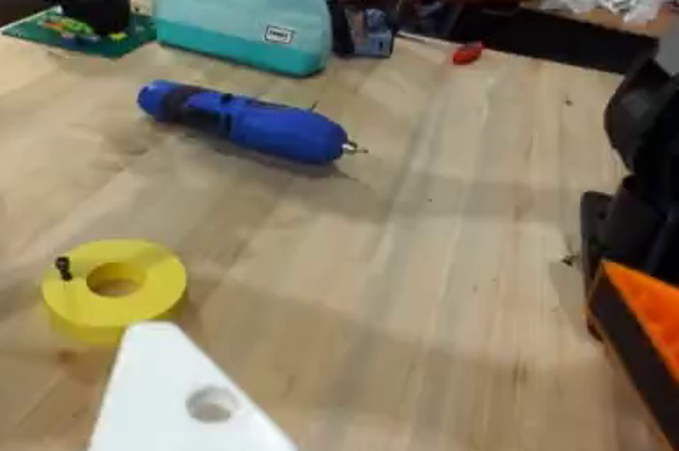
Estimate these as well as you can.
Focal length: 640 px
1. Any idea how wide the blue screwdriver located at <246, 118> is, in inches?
1.8 inches
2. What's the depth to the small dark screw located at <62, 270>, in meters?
0.401 meters
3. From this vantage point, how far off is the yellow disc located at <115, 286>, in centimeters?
42.5 centimeters
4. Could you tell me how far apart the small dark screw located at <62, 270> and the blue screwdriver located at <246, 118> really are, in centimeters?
24.4 centimeters
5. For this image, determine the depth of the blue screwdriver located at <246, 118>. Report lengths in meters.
0.580 meters
